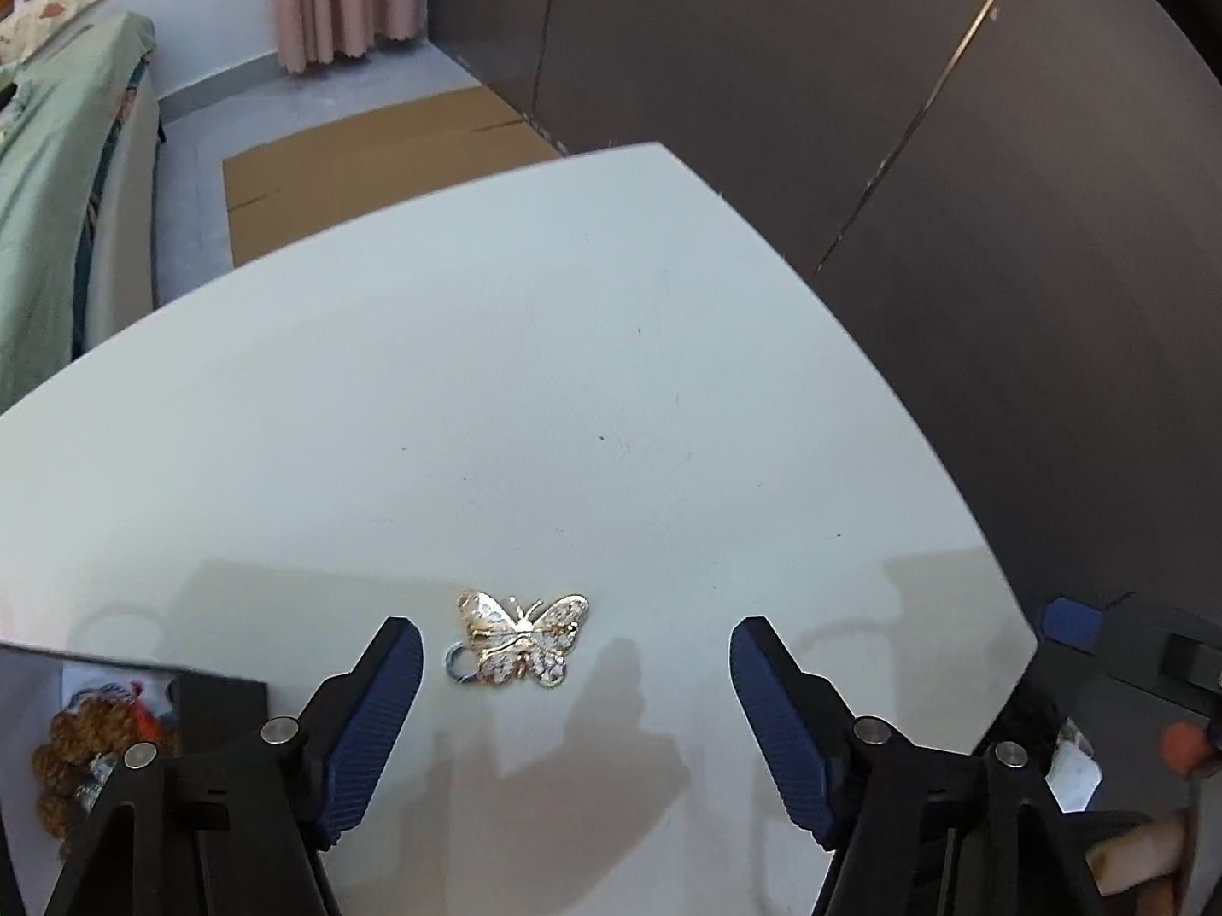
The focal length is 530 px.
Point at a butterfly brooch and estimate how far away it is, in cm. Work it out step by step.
Pixel: (522, 639)
Edges: (515, 680), (518, 603)
Size in the image = sqrt((518 - 515)^2 + (680 - 603)^2) = 77 px
True size ≈ 2.5 cm
Distance from the camera = focal length * true size / size in the image = 530 * 2.5 / 77 = 17.2 cm
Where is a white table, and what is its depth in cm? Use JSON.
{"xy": [482, 403], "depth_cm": 19.2}
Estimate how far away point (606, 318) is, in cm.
21.5
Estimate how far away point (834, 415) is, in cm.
21.3
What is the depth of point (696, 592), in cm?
17.6
